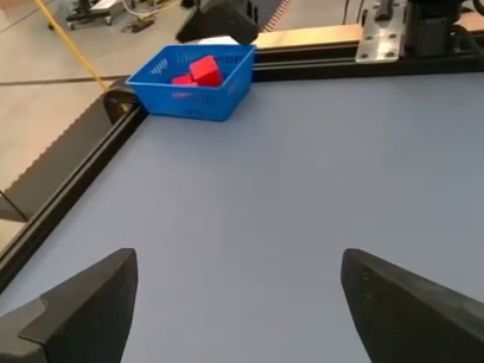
Input: Does forward motion of 60 cm put the gripper's fingertips on the near side of the point level with the basket at <207, 103>? Answer yes or no.
Output: No.
Input: Judging by the picture, is the gripper right of the red bar block at <204, 69> or left of it?
Output: Right.
Input: Along the camera's axes, how far is it from the basket at <207, 103> to the red bar block at <204, 69> in each of left/right, up/down and forward/back?
Output: Left 0.3 cm, up 4.7 cm and forward 0.8 cm.
